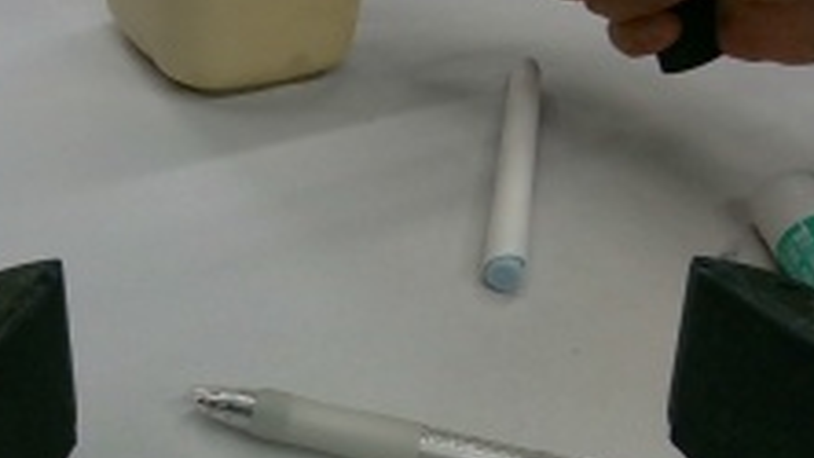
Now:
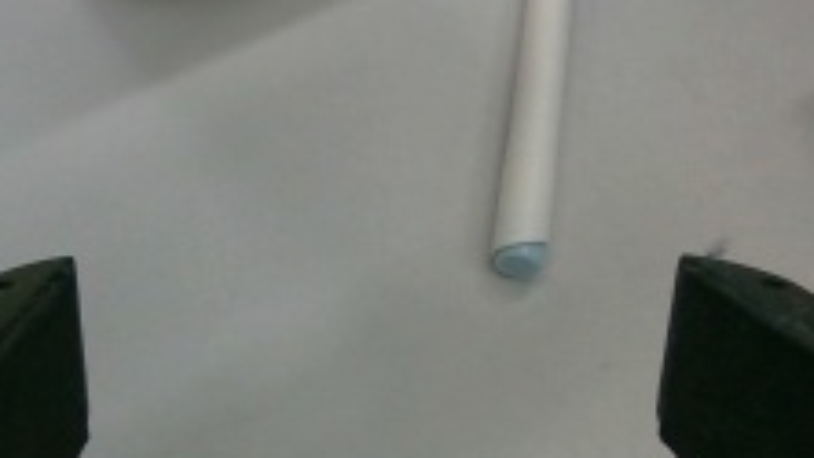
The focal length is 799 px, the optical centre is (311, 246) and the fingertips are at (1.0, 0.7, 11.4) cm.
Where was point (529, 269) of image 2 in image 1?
[514, 284]
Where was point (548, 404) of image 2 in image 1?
[531, 370]
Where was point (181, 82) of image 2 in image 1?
[240, 158]
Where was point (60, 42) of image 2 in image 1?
[153, 127]
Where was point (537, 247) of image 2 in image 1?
[519, 263]
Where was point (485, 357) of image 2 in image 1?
[480, 337]
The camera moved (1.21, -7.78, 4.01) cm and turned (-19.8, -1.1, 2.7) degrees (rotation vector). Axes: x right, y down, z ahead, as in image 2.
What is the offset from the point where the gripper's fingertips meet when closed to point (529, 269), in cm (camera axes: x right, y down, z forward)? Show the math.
Match in image 1: (514, 284)
Lens distortion: small
Corrected for the turn = (514, 284) rotated by (19.8, 1.1, -2.7) degrees = (535, -11)
Parallax in y = -11 - 269 = -280 px
Pixels from centre = -11 - 246 = -257 px
Depth = (focal length × move down - pixels from centre × move ahead) / parallax = (799 × (-7.78) - (-257) × 4.01) / (-280) = (-6216.22 - (-1030.57)) / (-280) = -5185.65 / (-280) = 18.5 cm
Right of the camera = (x - centre x) × depth / focal length = (529 - 311) × 18.5 / 799 = 5.0 cm
Down from the camera = (y - centre y) × depth / focal length = (269 - 246) × 18.5 / 799 = 0.5 cm
From the fingertips = (right, down, depth) - fingertips = (5.0, 0.5, 18.5) - (1.0, 0.7, 11.4) = (4.0, -0.2, 7.1) cm
Between the fingers? no
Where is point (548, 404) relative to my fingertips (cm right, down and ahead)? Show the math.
Match in image 1: (531, 370)
Lens distortion: small
Corrected for the turn = (531, 370) rotated by (19.8, 1.1, -2.7) degrees = (549, 80)
Parallax in y = 80 - 404 = -324 px
Pixels from centre = 80 - 246 = -166 px
Depth = (focal length × move down - pixels from centre × move ahead) / parallax = (799 × (-7.78) - (-166) × 4.01) / (-324) = (-6216.22 - (-665.66)) / (-324) = -5550.56 / (-324) = 17.1 cm
Right of the camera = (x - centre x) × depth / focal length = (548 - 311) × 17.1 / 799 = 5.1 cm
Down from the camera = (y - centre y) × depth / focal length = (404 - 246) × 17.1 / 799 = 3.4 cm
From the fingertips = (right, down, depth) - fingertips = (5.1, 3.4, 17.1) - (1.0, 0.7, 11.4) = (4.1, 2.7, 5.7) cm
Between the fingers? no
